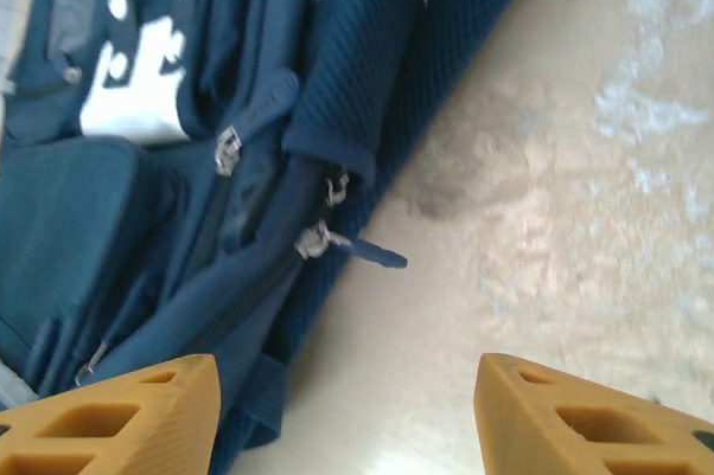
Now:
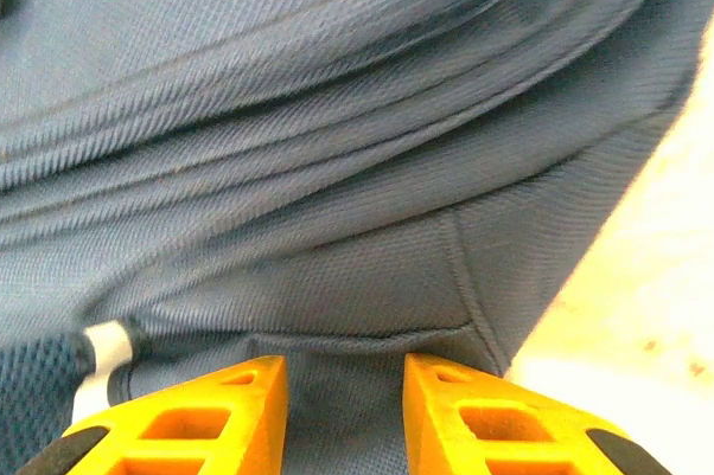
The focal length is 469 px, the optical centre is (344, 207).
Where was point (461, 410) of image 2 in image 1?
on the gripper
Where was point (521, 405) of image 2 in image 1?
on the gripper
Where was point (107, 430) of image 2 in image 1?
on the gripper
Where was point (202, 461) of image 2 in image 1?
on the gripper
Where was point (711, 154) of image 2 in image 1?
[607, 273]
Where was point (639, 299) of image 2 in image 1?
[568, 362]
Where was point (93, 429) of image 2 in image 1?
on the gripper
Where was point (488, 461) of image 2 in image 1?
on the gripper
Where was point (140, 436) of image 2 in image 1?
on the gripper
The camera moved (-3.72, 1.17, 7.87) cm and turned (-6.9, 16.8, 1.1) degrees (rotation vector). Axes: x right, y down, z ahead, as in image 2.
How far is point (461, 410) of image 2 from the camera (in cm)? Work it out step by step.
In image 1: it moves with the camera, so can't triangulate
Depth by eye ≈ 7.0 cm
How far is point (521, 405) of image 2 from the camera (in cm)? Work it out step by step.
In image 1: it moves with the camera, so can't triangulate
Depth by eye ≈ 7.1 cm
